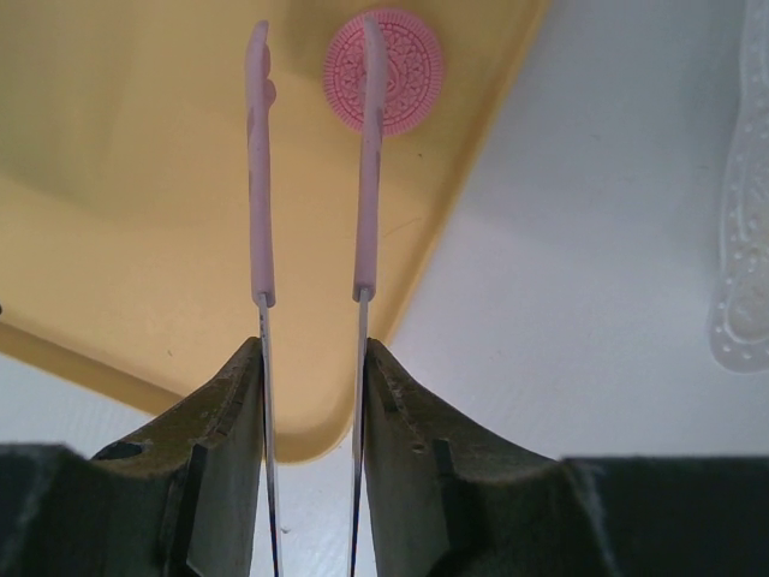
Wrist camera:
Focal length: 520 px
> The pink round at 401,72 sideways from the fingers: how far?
right by 1.2 inches
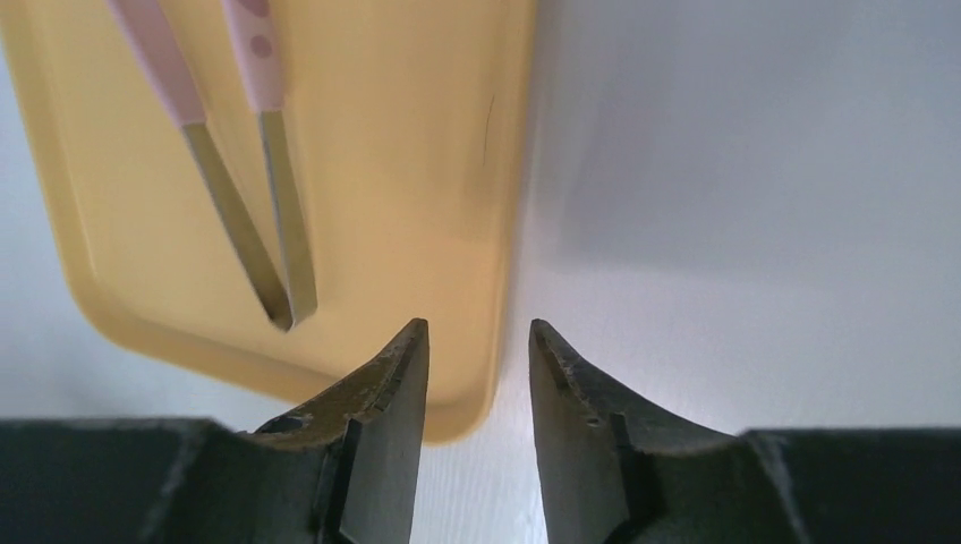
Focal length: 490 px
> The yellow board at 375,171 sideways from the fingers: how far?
left by 1.4 inches
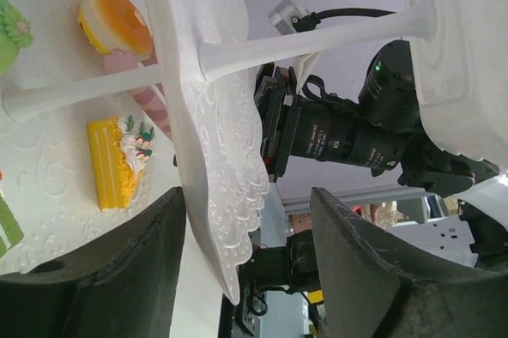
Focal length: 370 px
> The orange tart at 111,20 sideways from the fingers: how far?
left by 4.4 inches
